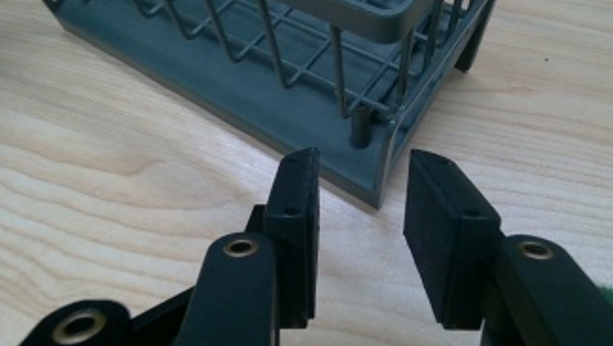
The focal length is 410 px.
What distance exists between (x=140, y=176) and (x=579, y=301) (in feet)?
0.626

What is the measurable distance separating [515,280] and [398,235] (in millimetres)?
112

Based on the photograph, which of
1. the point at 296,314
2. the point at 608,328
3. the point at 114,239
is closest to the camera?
the point at 608,328

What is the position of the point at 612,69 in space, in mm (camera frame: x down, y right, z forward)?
(-54, 158, 202)

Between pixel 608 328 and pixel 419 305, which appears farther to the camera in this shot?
pixel 419 305

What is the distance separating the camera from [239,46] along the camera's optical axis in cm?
19.9

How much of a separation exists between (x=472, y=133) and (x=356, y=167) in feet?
0.208

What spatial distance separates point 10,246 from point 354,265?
0.515ft

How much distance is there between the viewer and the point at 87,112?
0.229 meters

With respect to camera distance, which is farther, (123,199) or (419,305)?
(123,199)

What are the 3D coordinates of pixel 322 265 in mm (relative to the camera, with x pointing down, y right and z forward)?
(39, 7, 172)

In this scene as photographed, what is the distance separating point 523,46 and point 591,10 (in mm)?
51

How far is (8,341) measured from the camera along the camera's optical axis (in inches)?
6.85

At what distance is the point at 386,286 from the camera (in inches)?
6.47

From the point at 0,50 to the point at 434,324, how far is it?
29.2 centimetres

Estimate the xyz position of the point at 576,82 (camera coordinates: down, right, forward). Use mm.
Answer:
(-46, 138, 201)

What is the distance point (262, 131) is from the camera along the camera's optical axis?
0.195 m

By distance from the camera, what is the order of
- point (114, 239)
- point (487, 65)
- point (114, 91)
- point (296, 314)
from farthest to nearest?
1. point (114, 91)
2. point (487, 65)
3. point (114, 239)
4. point (296, 314)

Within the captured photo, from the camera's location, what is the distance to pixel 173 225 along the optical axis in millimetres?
189

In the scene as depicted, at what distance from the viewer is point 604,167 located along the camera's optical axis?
177 millimetres

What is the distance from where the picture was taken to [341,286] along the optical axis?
0.547ft

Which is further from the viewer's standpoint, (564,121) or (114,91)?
(114,91)

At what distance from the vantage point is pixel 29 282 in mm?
185
